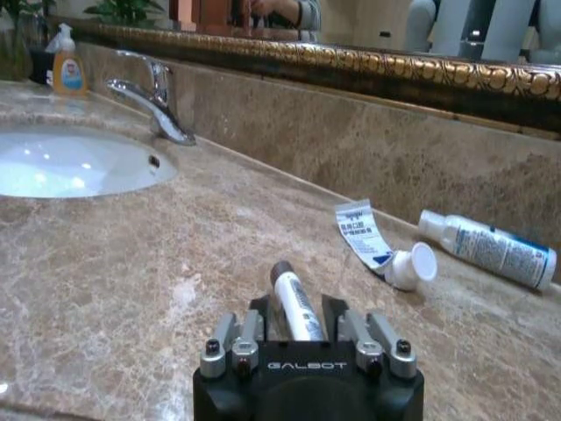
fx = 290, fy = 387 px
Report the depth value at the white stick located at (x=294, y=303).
206 mm

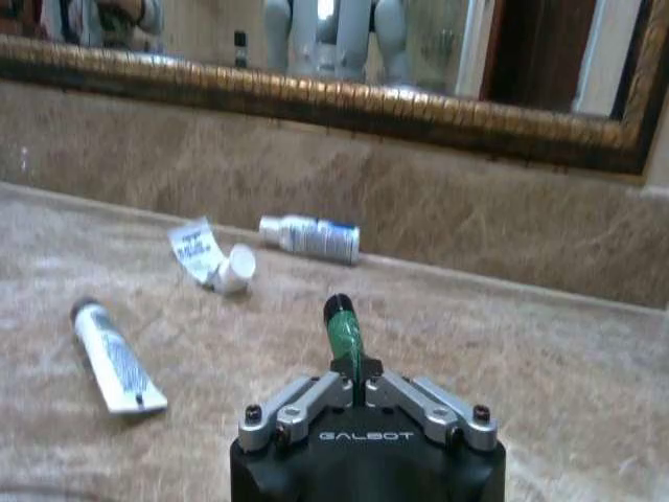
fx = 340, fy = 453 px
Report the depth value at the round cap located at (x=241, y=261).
350 mm

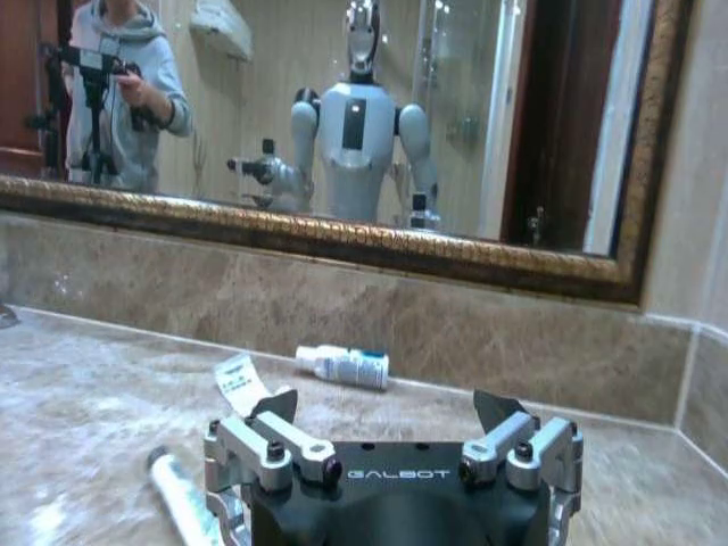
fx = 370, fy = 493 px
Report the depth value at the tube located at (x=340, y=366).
544 mm

